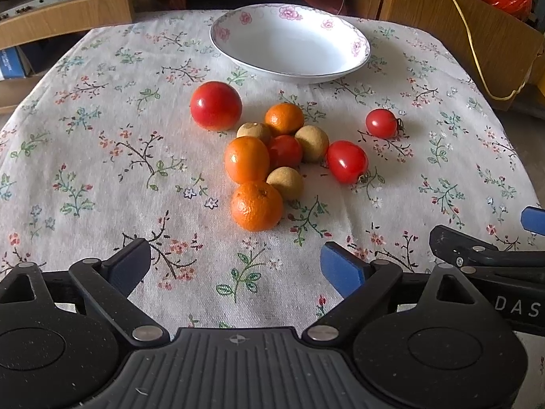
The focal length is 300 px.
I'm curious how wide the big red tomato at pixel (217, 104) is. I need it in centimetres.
4.2 cm
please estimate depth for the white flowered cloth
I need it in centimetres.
23.1 cm
